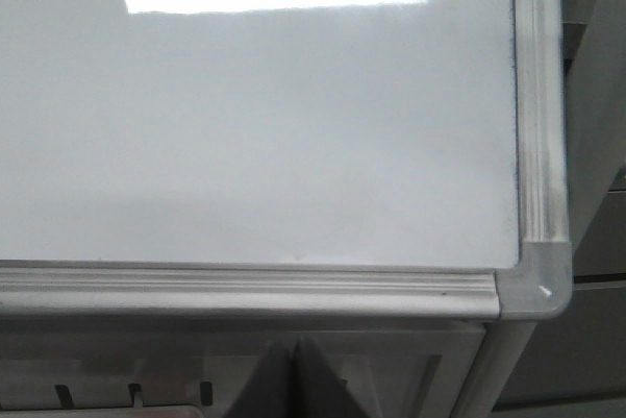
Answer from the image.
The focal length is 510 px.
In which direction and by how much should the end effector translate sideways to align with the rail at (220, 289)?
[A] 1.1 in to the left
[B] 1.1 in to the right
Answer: [A]
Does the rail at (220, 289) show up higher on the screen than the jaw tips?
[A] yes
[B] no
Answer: [A]
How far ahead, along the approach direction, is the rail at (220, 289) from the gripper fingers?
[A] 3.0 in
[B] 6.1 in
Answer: [A]
